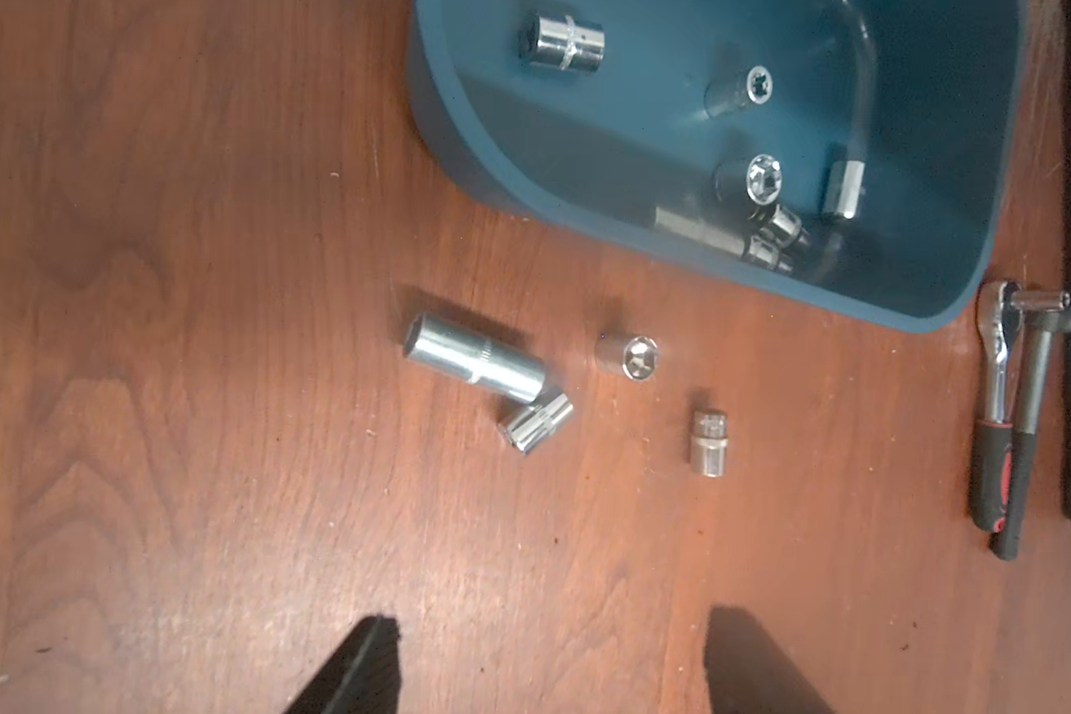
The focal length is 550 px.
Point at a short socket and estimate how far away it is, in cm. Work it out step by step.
Position in the image: (706, 445)
Opposite edges: (709, 410), (709, 476)
Size in pixels = 476 − 410 = 66 px
Physical size ≈ 2.8 cm
Depth = focal length × physical size ÷ size in pixels = 550 × 2.8 ÷ 66 = 23.3 cm
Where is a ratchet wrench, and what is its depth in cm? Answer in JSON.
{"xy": [1000, 408], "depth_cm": 35.2}
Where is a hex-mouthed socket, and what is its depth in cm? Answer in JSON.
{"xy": [629, 355], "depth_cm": 21.5}
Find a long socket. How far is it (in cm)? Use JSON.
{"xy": [474, 359], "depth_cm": 18.5}
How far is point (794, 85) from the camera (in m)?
0.26
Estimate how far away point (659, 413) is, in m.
0.24
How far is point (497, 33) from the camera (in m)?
0.20
